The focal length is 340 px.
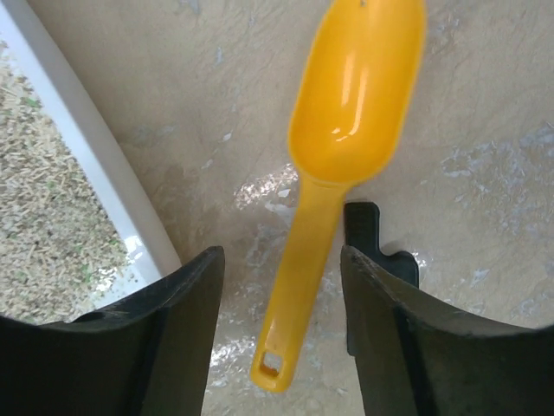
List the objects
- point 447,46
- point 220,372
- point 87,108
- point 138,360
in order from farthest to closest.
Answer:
1. point 220,372
2. point 447,46
3. point 87,108
4. point 138,360

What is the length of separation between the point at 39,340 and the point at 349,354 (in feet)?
0.708

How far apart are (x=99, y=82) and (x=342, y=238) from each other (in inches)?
7.61

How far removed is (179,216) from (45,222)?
90mm

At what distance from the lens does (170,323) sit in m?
0.082

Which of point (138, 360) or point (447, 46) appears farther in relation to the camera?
point (447, 46)

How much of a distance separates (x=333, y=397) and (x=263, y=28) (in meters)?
0.250

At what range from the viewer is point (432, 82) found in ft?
0.706

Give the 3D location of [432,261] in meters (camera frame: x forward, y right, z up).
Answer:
(0.222, 0.097, -0.031)

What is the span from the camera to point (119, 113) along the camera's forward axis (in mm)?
228

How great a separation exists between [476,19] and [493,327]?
21.8cm

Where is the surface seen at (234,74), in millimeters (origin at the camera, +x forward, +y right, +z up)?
(222, -33, 90)

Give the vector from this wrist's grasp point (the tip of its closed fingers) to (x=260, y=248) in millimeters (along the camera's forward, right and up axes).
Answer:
(78, -14, -5)

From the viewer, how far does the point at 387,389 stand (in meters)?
0.082

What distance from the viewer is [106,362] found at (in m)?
0.054

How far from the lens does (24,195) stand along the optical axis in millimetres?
226

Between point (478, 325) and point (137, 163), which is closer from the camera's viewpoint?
point (478, 325)

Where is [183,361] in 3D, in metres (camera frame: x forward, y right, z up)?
(0.093, -0.028, -0.041)

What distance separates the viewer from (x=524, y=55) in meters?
0.211

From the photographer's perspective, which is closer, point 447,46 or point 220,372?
point 447,46

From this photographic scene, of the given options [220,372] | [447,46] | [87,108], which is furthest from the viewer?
[220,372]

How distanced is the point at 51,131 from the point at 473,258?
29.4 centimetres

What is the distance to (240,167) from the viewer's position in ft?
0.739

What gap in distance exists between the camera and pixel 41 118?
228 millimetres

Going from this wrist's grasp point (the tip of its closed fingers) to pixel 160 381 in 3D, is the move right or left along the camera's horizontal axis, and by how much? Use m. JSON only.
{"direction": "left", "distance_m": 0.026}

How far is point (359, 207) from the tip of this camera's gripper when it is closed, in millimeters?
85

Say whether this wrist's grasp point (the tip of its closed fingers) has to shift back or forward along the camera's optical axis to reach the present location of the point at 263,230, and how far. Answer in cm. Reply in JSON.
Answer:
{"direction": "forward", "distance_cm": 7.7}
